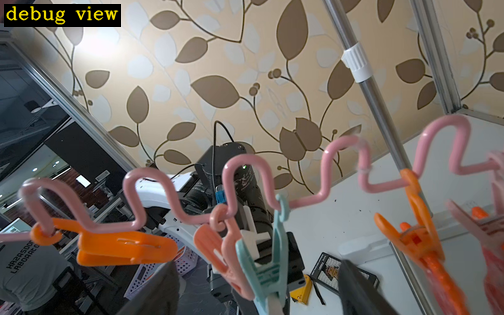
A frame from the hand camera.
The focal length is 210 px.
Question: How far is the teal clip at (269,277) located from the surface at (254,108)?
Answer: 0.638 metres.

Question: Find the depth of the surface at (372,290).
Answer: 0.078 metres.

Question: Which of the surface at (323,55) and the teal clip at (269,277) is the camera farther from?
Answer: The surface at (323,55).

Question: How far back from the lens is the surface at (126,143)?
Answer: 0.790 metres.

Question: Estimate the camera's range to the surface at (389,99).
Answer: 0.687 metres.

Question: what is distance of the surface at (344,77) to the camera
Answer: 0.666 metres.

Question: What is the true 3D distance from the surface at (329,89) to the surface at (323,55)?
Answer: 0.099 metres.

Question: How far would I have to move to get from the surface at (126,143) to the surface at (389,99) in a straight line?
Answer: 0.928 metres.

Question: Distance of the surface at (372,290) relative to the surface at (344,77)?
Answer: 0.701 metres.

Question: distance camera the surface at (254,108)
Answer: 0.716 metres.

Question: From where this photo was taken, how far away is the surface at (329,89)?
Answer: 0.684 metres.

